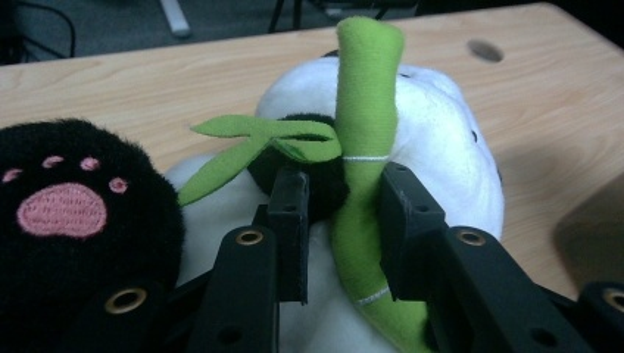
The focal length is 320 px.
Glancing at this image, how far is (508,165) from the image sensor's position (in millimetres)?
297

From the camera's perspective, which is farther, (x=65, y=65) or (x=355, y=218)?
(x=65, y=65)

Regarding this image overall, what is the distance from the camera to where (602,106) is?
383mm

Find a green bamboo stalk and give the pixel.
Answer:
(364, 111)

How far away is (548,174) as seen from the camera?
0.299m

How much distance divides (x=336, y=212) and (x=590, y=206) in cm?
30.5

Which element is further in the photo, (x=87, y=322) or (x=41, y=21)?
(x=41, y=21)

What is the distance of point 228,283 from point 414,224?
1.71 inches

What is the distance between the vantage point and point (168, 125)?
0.258m

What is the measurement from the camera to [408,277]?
0.078 metres

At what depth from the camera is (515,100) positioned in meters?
0.360

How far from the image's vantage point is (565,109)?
366mm

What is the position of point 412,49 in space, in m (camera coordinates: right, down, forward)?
(0.122, -0.155, 0.386)

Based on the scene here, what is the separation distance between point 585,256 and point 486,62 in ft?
0.828

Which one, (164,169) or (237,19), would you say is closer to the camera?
(164,169)

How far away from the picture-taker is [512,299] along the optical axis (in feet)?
0.174

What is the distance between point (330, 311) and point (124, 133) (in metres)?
0.228

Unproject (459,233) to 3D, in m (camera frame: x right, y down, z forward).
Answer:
(0.033, 0.013, 0.072)
